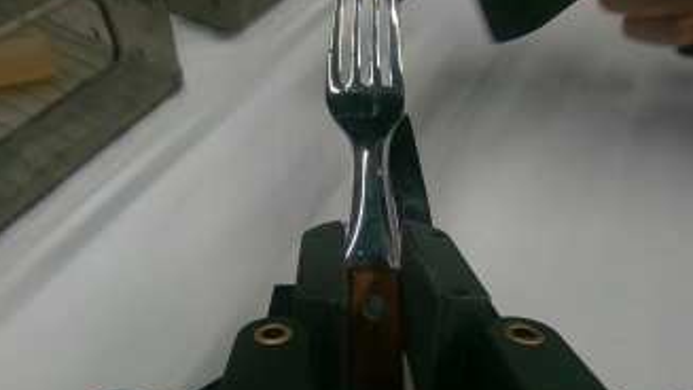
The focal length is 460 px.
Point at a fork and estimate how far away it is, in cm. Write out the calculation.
Position in the image: (365, 100)
Edges: (338, 122), (397, 122)
Apparent span = 397 − 338 = 59 px
Real span ≈ 1.6 cm
Depth = focal length × real span ÷ apparent span = 460 × 1.6 ÷ 59 = 12.5 cm
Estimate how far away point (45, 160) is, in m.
0.173
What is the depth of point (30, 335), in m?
0.150
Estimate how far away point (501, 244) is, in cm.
18.2
